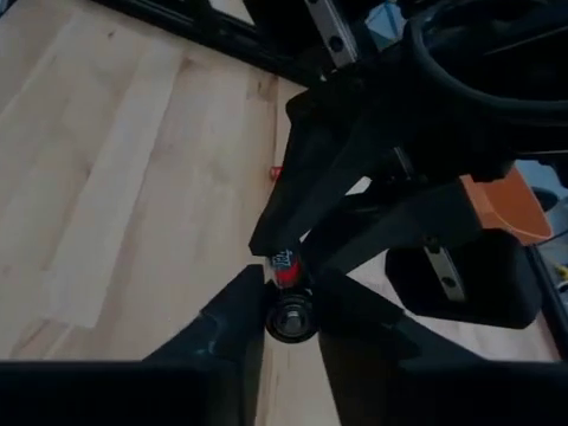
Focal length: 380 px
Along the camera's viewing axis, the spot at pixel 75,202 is 0.315 m out.
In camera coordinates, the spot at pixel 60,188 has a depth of 0.315 m.
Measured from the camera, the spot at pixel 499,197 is 0.606 m away.
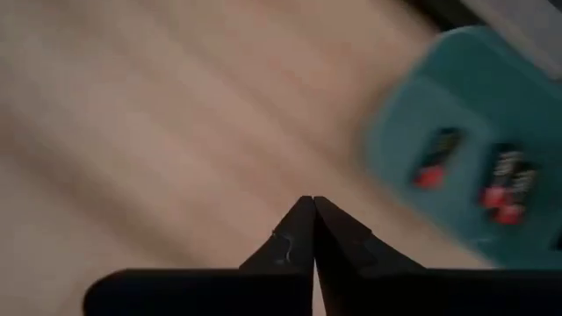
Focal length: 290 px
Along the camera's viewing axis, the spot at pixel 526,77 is 0.171 m out.
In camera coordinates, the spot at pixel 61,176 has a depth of 0.204 m.
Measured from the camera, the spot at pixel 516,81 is 0.177 m away.
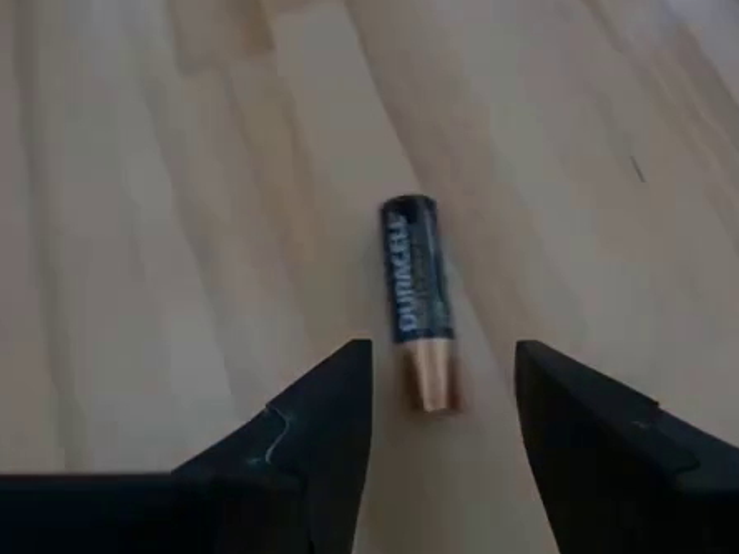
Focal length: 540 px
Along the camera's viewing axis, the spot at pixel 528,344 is 0.103 m out.
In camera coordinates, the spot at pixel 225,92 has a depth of 0.144 m.
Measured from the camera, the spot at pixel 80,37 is 0.150 m away.
